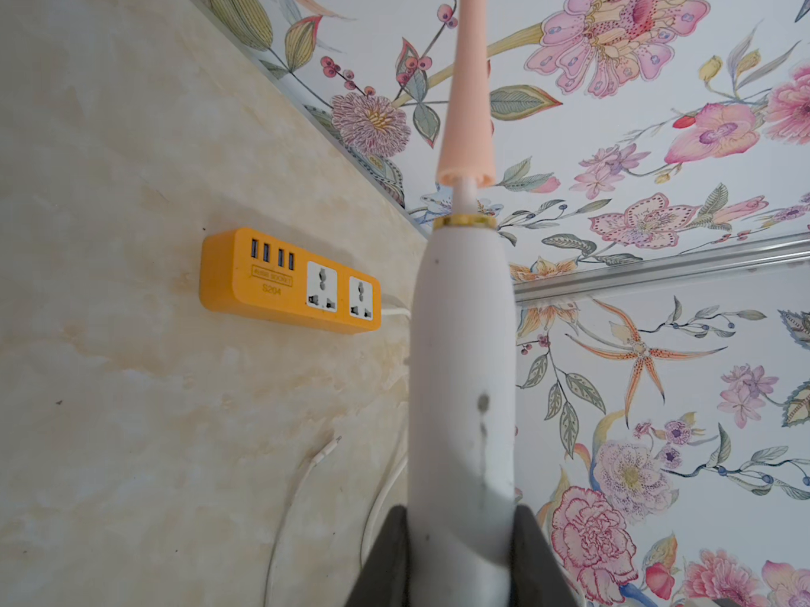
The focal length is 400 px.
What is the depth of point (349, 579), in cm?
34.6
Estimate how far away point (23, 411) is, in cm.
17.7
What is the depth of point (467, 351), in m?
0.071
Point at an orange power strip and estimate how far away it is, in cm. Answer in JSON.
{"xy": [264, 279], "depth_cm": 26.9}
